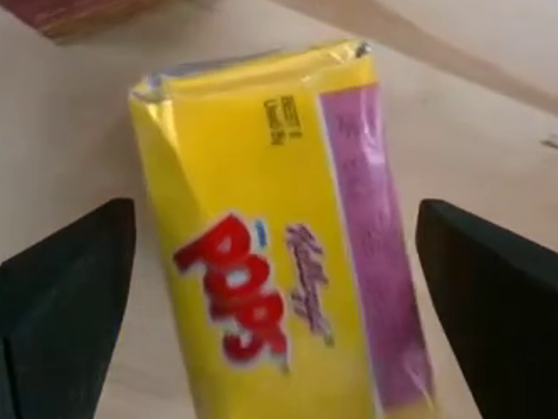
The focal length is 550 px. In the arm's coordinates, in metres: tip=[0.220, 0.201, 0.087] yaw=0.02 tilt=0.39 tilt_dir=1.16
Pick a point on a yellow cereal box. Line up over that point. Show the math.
Yellow cereal box: pixel (273, 228)
Going straight down, the gripper lands at: (284, 226)
Offset right in the image ≈ -0.007 m
Offset up in the image ≈ 0.003 m
Image right, in the arm's axes = (cos(yaw), sin(yaw)) = (cos(0.02), sin(0.02)) = (1.000, 0.020)
Image up, in the arm's axes = (-sin(yaw), cos(yaw)) = (-0.020, 1.000)
Move = offset right · image right + offset up · image up = -0.007 · (1.000, 0.020) + 0.003 · (-0.020, 1.000) = (-0.007, 0.003) m
Goal = tip + move = (0.220, 0.201) + (-0.007, 0.003) = (0.213, 0.204) m
Length of the move = √((-0.007)² + 0.003²) = 0.008 m
Lined up before the move (within 0.02 m)? 0.008 < 0.02, so yes
